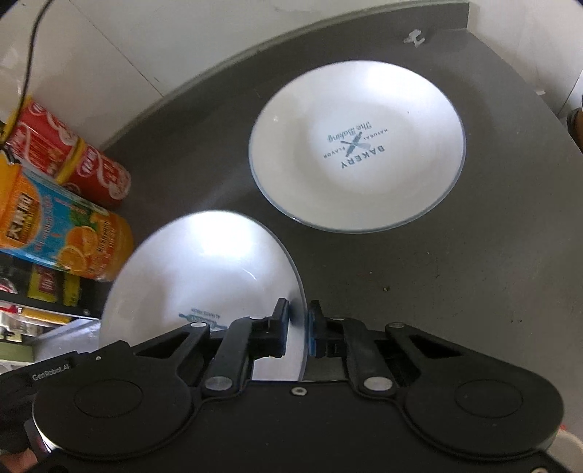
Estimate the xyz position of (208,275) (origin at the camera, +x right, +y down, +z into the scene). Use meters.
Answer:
(-0.068, 0.027, 0.197)

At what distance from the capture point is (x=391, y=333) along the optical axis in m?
0.082

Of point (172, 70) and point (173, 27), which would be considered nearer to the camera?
point (173, 27)

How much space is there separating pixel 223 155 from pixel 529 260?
304mm

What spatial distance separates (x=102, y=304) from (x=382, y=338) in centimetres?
33.6

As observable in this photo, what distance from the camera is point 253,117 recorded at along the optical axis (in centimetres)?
27.3

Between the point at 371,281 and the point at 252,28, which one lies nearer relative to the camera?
the point at 371,281

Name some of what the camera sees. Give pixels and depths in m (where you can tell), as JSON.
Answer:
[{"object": "printed logo", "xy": [206, 320]}, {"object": "dark grey table", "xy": [456, 284], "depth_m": 0.172}, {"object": "large orange juice bottle", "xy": [55, 226]}]

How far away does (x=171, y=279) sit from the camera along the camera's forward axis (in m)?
0.201

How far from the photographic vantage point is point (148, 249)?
0.196 metres

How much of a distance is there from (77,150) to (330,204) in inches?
11.55

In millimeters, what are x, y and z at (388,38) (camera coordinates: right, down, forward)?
(110, -246, 249)

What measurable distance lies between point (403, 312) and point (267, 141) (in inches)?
6.94

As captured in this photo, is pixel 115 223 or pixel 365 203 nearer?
pixel 365 203

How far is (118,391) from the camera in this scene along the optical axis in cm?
4.5

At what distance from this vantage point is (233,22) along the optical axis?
21.1cm

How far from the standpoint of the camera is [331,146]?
0.741ft

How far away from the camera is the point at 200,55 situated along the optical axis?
0.773 ft
